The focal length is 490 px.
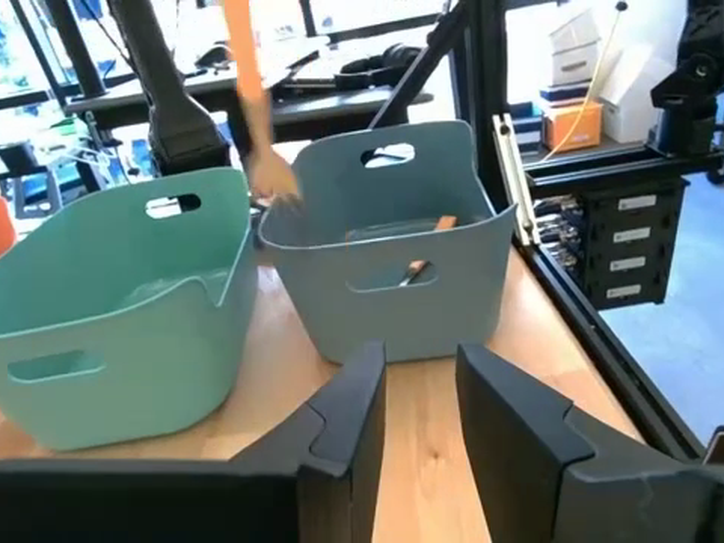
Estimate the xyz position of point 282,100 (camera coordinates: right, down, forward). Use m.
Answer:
(-0.176, -0.381, 1.094)

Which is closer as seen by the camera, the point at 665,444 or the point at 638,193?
the point at 665,444

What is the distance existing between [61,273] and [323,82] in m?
0.756

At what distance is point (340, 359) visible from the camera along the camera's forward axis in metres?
0.389

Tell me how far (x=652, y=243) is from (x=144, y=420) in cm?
61.4

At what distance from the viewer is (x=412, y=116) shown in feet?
1.923

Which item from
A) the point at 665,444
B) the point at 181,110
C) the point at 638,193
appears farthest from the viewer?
the point at 638,193

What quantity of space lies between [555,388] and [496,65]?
35.1 cm

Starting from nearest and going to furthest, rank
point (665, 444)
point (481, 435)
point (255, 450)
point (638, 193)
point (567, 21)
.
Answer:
1. point (255, 450)
2. point (481, 435)
3. point (665, 444)
4. point (638, 193)
5. point (567, 21)

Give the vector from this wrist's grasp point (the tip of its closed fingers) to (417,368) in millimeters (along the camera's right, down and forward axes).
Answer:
(30, 56, 271)

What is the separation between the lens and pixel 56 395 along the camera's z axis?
32.5 centimetres

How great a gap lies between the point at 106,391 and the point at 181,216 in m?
0.248

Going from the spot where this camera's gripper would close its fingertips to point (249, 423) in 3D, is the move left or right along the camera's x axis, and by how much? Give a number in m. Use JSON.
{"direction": "left", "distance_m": 0.096}

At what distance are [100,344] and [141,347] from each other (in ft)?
0.075

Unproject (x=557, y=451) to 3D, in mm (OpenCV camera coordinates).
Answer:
(25, 23, 60)

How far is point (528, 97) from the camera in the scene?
10.403ft

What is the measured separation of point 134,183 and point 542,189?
0.464 metres

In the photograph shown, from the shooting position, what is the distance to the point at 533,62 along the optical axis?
3.084 metres

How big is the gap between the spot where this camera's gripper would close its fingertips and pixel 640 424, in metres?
0.263

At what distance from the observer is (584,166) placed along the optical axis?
62.3 centimetres

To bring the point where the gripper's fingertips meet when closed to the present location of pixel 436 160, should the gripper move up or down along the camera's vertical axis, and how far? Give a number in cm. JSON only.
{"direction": "up", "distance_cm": 14.5}

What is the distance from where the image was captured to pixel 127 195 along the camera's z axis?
51.0cm

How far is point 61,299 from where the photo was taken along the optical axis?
45.0 centimetres

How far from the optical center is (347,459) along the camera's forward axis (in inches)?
2.28

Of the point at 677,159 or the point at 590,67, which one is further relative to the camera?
the point at 590,67

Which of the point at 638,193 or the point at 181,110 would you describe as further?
the point at 638,193

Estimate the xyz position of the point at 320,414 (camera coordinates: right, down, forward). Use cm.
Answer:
(-0.6, 2.1, 7.0)
